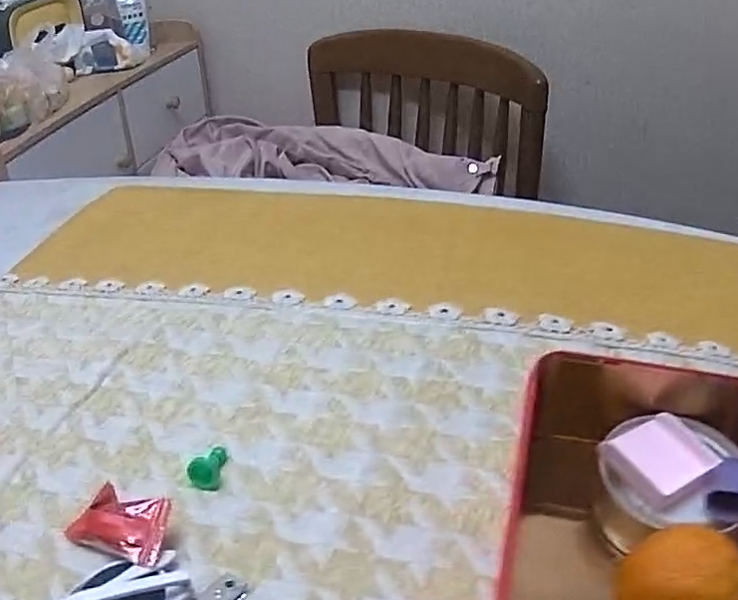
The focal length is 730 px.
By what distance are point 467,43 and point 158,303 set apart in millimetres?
788

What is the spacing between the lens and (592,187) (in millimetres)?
1294

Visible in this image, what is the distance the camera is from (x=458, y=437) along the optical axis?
38.3 centimetres

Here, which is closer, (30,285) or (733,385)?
(733,385)

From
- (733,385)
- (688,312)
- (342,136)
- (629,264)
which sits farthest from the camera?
(342,136)

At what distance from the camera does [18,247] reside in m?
0.62

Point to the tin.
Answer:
(512,558)

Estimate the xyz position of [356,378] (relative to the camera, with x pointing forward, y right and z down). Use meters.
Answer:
(0.427, -0.007, 0.045)

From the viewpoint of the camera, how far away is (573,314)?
479 millimetres

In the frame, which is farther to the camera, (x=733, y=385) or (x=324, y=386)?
(x=324, y=386)

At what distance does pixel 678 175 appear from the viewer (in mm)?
1241

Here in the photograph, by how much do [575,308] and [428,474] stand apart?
0.19 metres

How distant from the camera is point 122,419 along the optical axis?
402mm

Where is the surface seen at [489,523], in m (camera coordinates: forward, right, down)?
(0.330, 0.057, 0.102)

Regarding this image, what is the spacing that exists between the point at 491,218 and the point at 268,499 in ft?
1.10

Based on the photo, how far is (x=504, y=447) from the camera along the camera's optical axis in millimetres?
374

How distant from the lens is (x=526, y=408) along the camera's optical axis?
11.83 inches

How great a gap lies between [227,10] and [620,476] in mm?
1189
